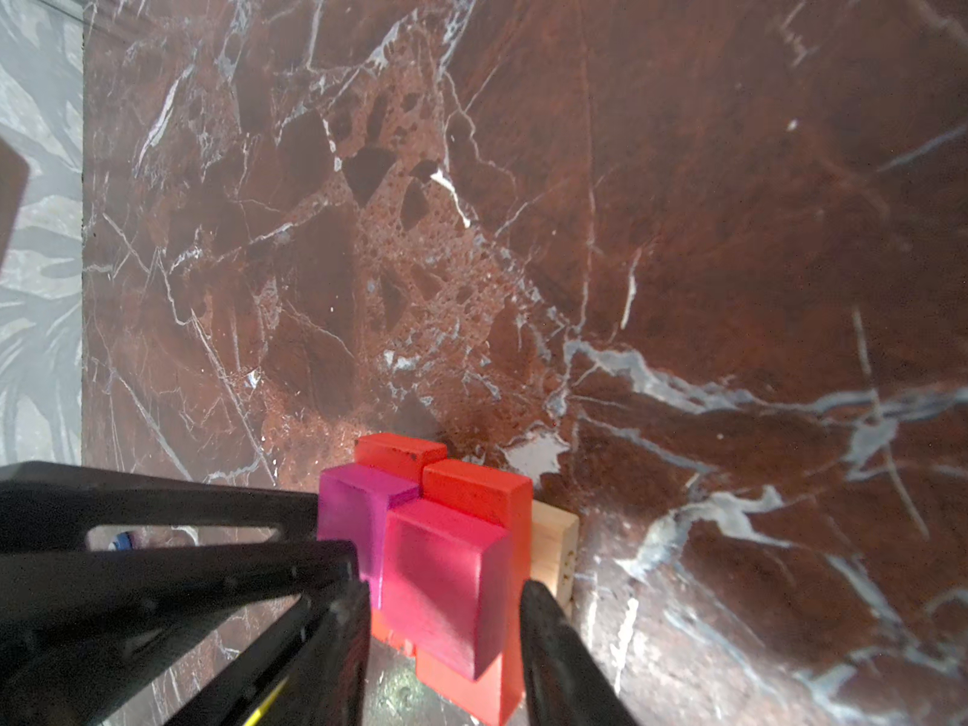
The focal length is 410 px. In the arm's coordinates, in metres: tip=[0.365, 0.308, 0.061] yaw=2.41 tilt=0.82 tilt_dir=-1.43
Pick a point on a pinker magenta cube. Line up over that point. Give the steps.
Pinker magenta cube: pixel (448, 553)
Where the gripper would land: (444, 593)
Error right in the image: about 0.000 m
Error up in the image: about 0.008 m
Image right, in the arm's axes = (cos(yaw), sin(yaw)) = (cos(2.41), sin(2.41)) = (-0.744, 0.668)
Image up, in the arm's axes = (-sin(yaw), cos(yaw)) = (-0.668, -0.744)
Move = error right * image right + error up * image up = 0.000 * (-0.744, 0.668) + 0.008 * (-0.668, -0.744) = (-0.005, -0.006) m
Goal = tip + move = (0.365, 0.308) + (-0.005, -0.006) = (0.360, 0.302) m
Length of the move = sqrt((-0.005)^2 + (-0.006)^2) = 0.008 m
Already lined up (within 0.02 m)? 0.008 < 0.02, so yes
